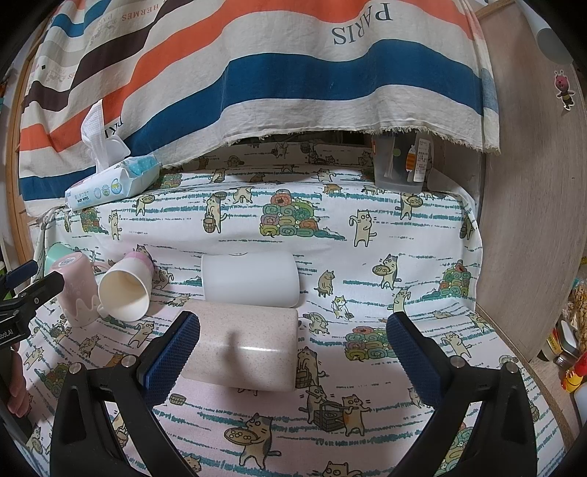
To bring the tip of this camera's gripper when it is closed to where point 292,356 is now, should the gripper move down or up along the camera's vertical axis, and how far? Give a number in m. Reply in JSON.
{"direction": "down", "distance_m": 0.041}

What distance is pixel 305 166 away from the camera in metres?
0.386

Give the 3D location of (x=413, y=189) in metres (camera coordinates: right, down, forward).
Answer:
(0.165, -0.080, 0.271)

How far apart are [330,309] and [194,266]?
8.54 inches

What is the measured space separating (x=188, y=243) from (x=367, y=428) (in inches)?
12.18

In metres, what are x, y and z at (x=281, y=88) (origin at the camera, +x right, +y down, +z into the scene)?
(-0.015, -0.189, 0.219)

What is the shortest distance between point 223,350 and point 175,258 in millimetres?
225

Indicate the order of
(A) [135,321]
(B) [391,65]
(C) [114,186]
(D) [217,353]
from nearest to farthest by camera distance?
1. (D) [217,353]
2. (B) [391,65]
3. (A) [135,321]
4. (C) [114,186]

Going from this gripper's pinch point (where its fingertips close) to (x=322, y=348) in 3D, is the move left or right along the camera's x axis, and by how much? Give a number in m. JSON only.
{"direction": "right", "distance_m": 0.030}

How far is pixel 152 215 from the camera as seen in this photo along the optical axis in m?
0.290

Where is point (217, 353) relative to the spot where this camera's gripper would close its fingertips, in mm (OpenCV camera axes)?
(-58, 42, 19)

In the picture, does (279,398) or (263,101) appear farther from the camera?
(263,101)

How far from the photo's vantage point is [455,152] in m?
0.308

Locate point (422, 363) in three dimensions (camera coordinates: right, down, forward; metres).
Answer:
(0.049, 0.044, 0.068)

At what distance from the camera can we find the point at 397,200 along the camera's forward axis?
27.8cm

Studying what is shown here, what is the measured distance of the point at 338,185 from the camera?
291mm

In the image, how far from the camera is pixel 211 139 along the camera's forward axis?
304 mm

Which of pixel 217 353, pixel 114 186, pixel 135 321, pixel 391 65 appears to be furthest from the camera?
pixel 114 186

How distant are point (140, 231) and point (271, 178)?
229 mm

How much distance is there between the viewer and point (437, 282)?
318 mm

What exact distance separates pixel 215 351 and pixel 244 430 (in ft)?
0.233

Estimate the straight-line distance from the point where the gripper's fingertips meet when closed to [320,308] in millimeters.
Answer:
185

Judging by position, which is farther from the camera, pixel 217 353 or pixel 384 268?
pixel 384 268

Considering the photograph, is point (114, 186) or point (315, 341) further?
point (114, 186)

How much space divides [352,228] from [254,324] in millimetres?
183

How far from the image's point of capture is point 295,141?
41.0 centimetres

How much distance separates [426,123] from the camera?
186 millimetres
